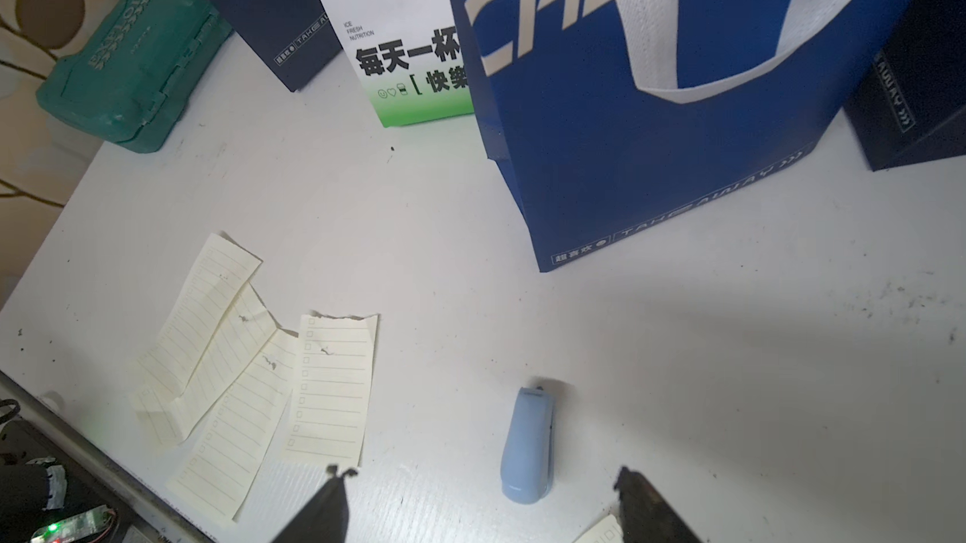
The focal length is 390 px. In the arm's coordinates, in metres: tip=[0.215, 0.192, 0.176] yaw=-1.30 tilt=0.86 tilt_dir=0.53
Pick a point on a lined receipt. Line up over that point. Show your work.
Lined receipt: at (328, 410)
Spot straight below the gripper: (547, 465)
Gap right in the picture: about -0.172 m
Gap up in the picture: about 0.031 m
Picture right, in the arm's axes = (cos(yaw), sin(yaw)) = (cos(-1.30), sin(-1.30)) = (0.267, -0.964)
Picture up, in the arm's axes = (-sin(yaw), cos(yaw)) = (0.964, 0.267)
Move = gap right * picture right + gap up * picture up = -0.172 * (0.267, -0.964) + 0.031 * (0.964, 0.267) = (-0.016, 0.174) m
Goal = tip + move = (0.215, 0.192) + (-0.016, 0.174) = (0.199, 0.366) m
Distance to move = sqrt((-0.016)^2 + 0.174^2) = 0.175 m
Already lined up (within 0.02 m)? 0.175 >= 0.02, so no
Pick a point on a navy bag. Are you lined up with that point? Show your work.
Navy bag: at (633, 117)
Spot straight below the gripper: (547, 465)
Gap right in the picture: about 0.059 m
Gap up in the picture: about 0.149 m
Picture right, in the arm's axes = (cos(yaw), sin(yaw)) = (cos(-1.30), sin(-1.30)) = (0.267, -0.964)
Picture up, in the arm's axes = (-sin(yaw), cos(yaw)) = (0.964, 0.267)
Move = gap right * picture right + gap up * picture up = 0.059 * (0.267, -0.964) + 0.149 * (0.964, 0.267) = (0.159, -0.017) m
Goal = tip + move = (0.215, 0.192) + (0.159, -0.017) = (0.374, 0.175) m
Distance to move = sqrt(0.159^2 + (-0.017)^2) = 0.160 m
Lined up (within 0.02 m)? 0.160 >= 0.02, so no
